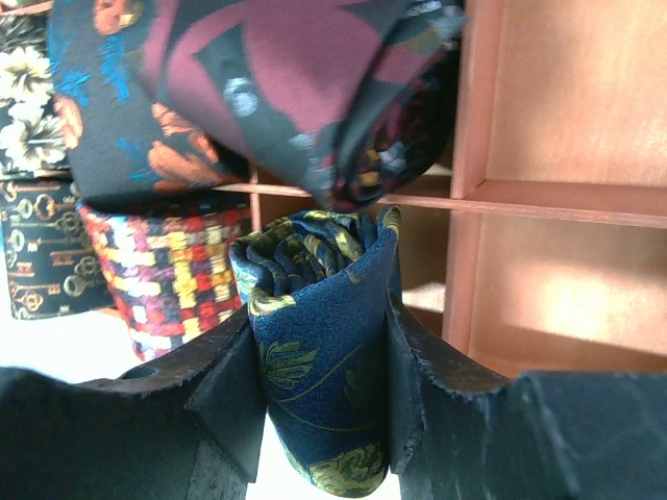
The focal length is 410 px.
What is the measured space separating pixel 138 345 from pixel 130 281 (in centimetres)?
3.4

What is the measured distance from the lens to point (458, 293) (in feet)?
0.497

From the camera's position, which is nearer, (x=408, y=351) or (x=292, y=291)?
(x=408, y=351)

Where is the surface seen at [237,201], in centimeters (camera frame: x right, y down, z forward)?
(-4.5, -2.0, 17.7)

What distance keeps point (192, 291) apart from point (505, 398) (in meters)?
0.158

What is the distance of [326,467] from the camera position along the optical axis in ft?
0.382

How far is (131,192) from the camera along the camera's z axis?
16.7cm

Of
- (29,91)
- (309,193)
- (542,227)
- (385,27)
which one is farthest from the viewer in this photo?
(29,91)

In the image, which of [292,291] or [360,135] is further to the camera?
[292,291]

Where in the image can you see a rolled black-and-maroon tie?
(281,83)

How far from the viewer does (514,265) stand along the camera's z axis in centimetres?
17.2

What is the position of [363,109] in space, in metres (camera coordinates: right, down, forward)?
(0.005, -0.031, 0.092)

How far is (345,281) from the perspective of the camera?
10.3 cm

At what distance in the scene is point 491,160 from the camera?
0.166 metres

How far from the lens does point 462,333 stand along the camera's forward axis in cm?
17.0

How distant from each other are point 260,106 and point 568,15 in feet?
0.384

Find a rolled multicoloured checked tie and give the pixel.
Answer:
(172, 276)

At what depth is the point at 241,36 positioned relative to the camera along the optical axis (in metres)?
0.098

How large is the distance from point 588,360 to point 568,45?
0.124m
